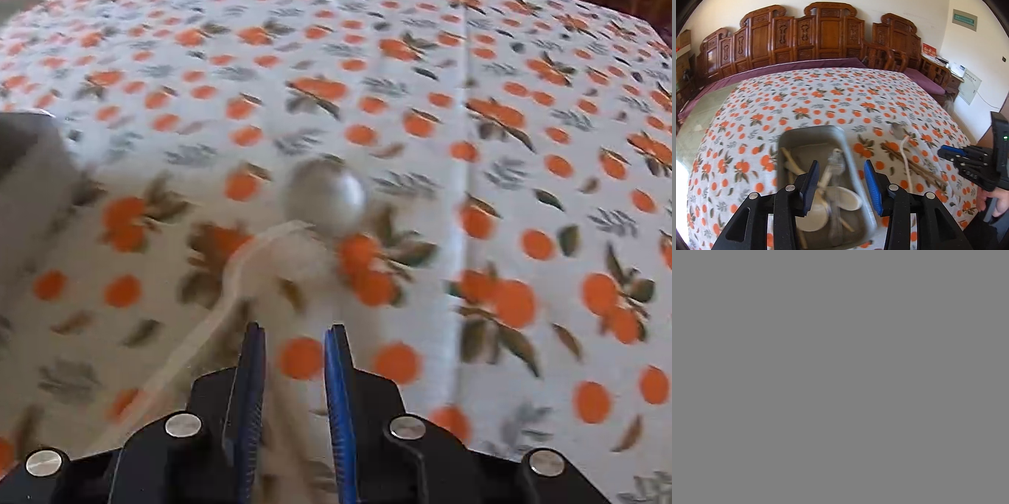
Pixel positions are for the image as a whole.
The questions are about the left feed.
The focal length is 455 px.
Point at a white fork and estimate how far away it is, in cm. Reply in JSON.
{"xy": [209, 331], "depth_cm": 21.0}
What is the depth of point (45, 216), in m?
0.249
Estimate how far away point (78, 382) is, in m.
0.194
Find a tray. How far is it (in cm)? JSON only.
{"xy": [1, 246], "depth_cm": 21.6}
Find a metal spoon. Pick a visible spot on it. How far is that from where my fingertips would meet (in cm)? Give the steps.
Where the fingertips would meet: pixel (297, 353), depth ≈ 12.9 cm
Metal spoon: pixel (324, 190), depth ≈ 25.4 cm
Forward = object depth - fingertip depth = 25.4 - 12.9 = 12.5 cm
Right of the fingertips ≈ 1.6 cm
Down from the fingertips ≈ -5.7 cm
Total distance = √(forward² + right² + down²) = √(12.5² + 1.6² + (-5.7)²) = 13.8 cm
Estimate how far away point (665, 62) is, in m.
0.383
